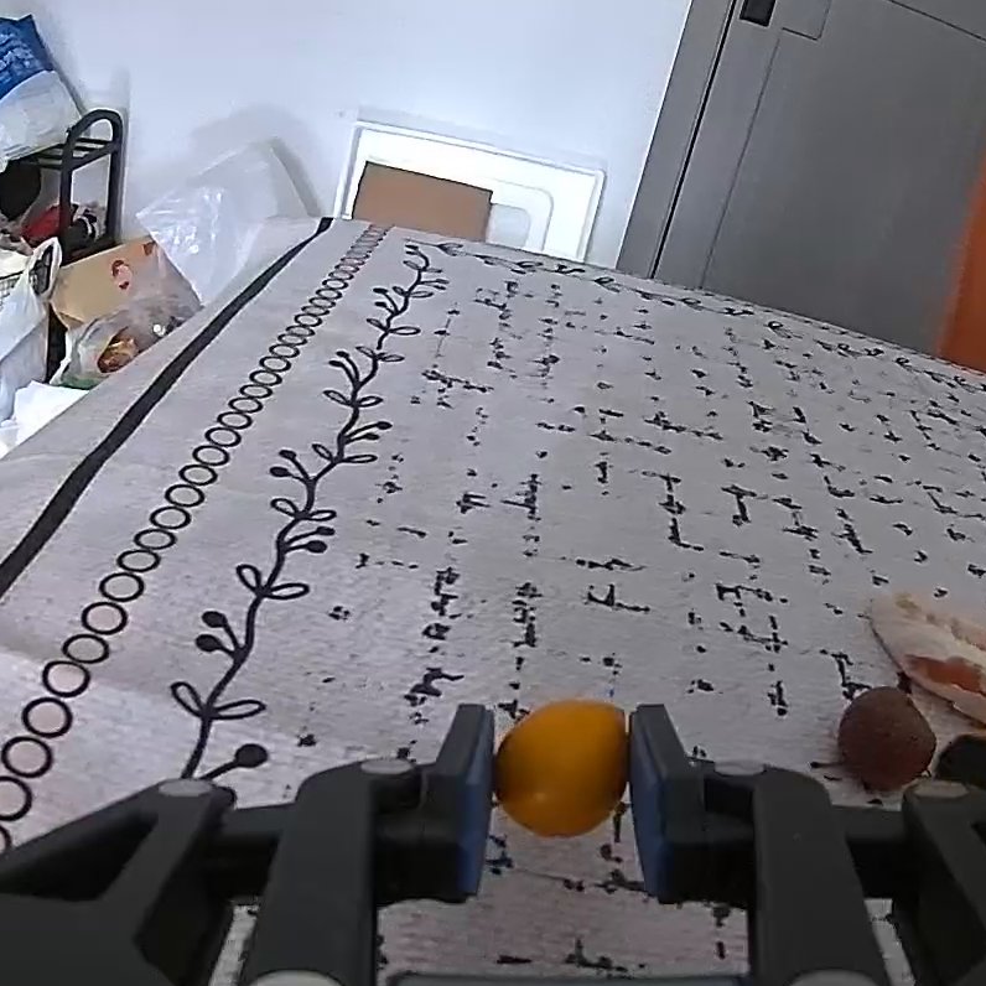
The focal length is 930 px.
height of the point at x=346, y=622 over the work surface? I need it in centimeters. 0.0 centimetres
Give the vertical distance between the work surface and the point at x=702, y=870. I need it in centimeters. 6.5 centimetres
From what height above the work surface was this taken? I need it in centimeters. 14.5 centimetres
